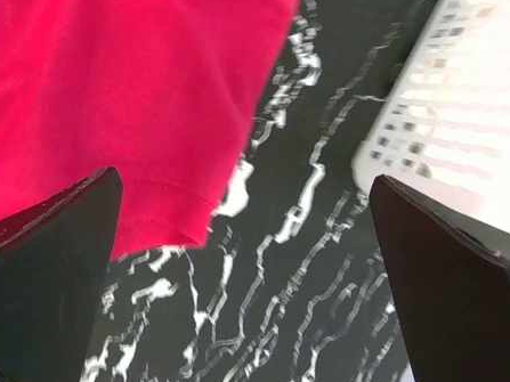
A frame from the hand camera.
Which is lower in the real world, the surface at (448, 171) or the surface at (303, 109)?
surface at (303, 109)
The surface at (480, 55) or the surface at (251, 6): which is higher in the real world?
surface at (480, 55)
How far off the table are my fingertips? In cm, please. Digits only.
7.0
